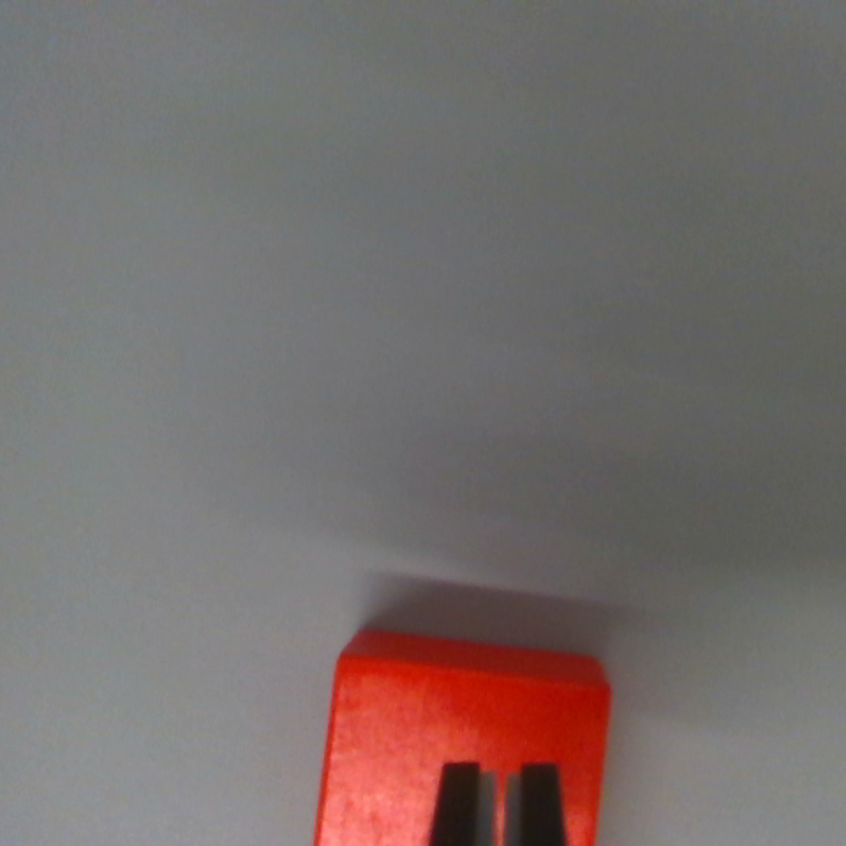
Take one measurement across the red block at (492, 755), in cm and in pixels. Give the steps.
Physical size ~ 4.3 cm
Endpoints: (328, 736), (602, 768)
Apparent size = sqrt((602 - 328)**2 + (768 - 736)**2) = 276 px
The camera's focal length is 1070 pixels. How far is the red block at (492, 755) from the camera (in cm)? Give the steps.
Distance from the camera = focal length * physical size / apparent size = 1070 * 4.3 / 276 = 16.7 cm
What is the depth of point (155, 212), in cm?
19.0
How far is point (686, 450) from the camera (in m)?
0.191
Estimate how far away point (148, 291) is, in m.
0.191
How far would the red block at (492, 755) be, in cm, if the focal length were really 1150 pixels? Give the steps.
Distance from the camera = focal length * physical size / apparent size = 1150 * 4.3 / 276 = 17.9 cm
